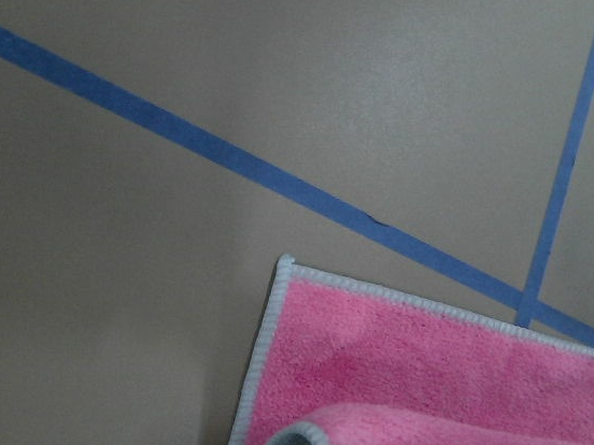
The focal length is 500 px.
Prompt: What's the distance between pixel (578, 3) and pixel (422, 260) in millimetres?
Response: About 178 millimetres, straight-line.

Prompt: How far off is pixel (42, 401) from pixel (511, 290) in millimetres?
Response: Straight line: 218 millimetres.

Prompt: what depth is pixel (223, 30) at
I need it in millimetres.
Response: 208 millimetres.

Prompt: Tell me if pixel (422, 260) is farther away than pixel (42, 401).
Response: yep

